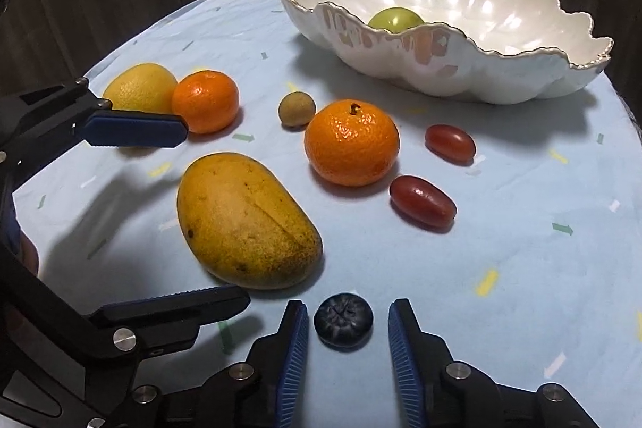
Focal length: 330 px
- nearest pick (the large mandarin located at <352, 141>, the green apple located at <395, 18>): the large mandarin
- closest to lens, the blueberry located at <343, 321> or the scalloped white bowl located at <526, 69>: the blueberry
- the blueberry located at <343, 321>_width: 2.2 cm
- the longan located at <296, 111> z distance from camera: 18.6 cm
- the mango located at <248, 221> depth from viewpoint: 11.9 cm
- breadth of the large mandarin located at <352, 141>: 4.7 cm
